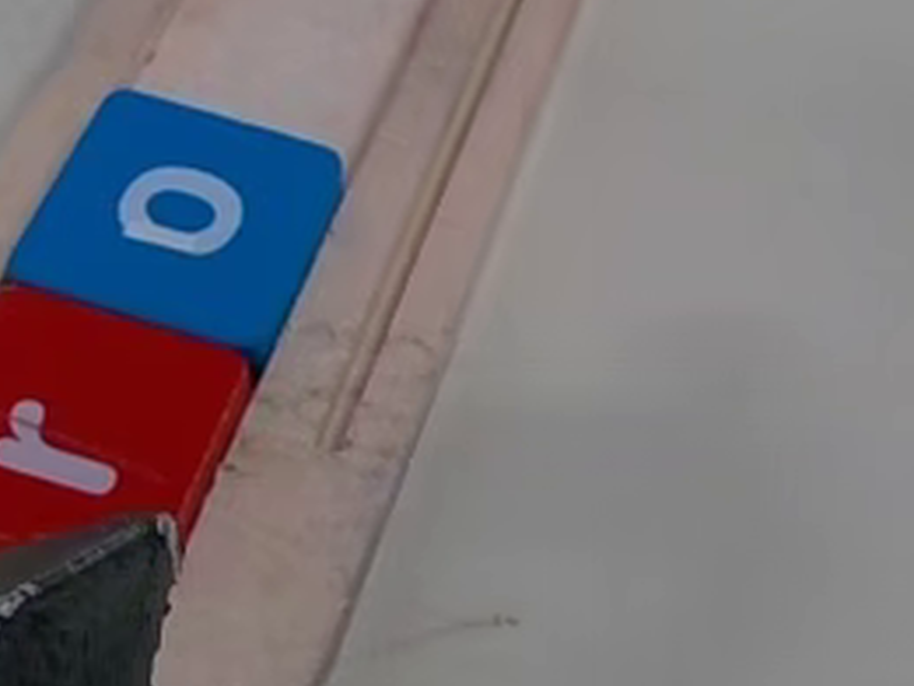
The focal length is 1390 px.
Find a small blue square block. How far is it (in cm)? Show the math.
Position in the image: (183, 218)
Edges: (59, 175), (310, 263)
Apparent size = sqrt((310 - 59)**2 + (263 - 175)**2) = 266 px
Physical size ~ 3.1 cm
Distance from the camera = focal length * physical size / apparent size = 1390 * 3.1 / 266 = 16.2 cm
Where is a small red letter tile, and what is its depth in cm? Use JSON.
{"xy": [68, 418], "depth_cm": 14.8}
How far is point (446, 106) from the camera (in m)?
0.18
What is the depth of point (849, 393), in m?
0.17
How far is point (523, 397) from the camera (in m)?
0.16
